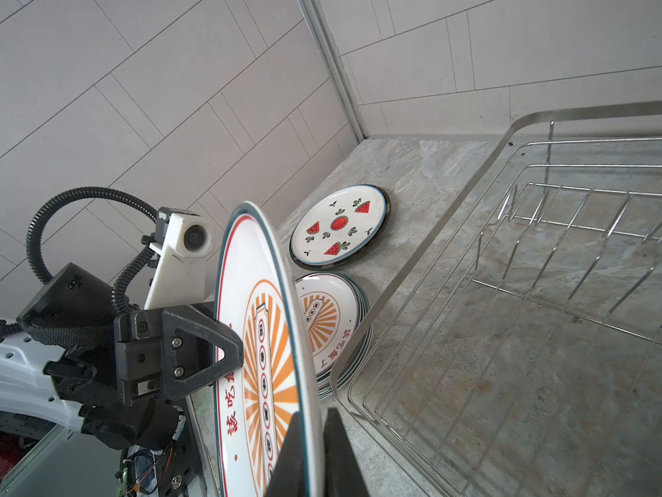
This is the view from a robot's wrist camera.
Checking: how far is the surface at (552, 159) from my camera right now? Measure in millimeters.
471 millimeters

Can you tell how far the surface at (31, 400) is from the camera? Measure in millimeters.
293 millimeters

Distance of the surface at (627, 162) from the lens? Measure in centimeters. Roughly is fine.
41 centimeters

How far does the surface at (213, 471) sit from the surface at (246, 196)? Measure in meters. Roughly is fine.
0.56 meters

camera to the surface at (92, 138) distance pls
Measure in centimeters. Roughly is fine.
53 centimeters

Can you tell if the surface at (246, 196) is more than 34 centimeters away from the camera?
Yes

